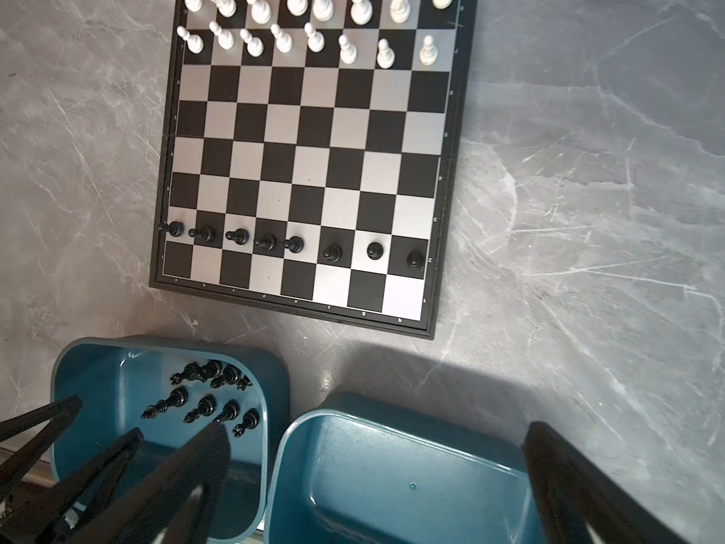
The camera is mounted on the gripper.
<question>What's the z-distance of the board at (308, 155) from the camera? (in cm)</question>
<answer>30.4</answer>
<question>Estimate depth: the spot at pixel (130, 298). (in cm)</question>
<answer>38.7</answer>
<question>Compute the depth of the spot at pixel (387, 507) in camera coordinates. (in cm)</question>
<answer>32.2</answer>
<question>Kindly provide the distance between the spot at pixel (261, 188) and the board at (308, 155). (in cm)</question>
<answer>5.9</answer>
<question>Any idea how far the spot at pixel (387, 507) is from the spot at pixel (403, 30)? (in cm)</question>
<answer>44.2</answer>
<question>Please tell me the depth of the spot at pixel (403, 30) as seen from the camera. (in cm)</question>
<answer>27.8</answer>
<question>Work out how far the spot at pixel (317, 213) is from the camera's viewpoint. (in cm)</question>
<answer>30.4</answer>
